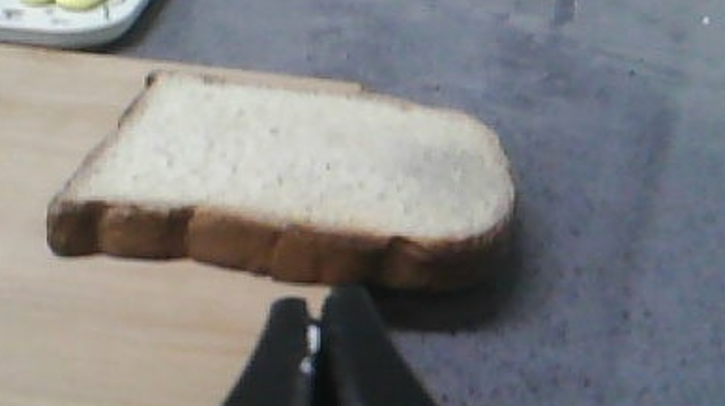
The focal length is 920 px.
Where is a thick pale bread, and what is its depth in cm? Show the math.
Location: (289, 184)
Edge pixels: (86, 161), (512, 207)
Apparent span = √((512 − 86)² + (207 − 161)²) = 428 px
True span ≈ 13.6 cm
Distance = focal length × true span / apparent span = 920 × 13.6 / 428 = 29.2 cm
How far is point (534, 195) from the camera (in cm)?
36.7
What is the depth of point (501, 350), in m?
0.28
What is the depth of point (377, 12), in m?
0.58
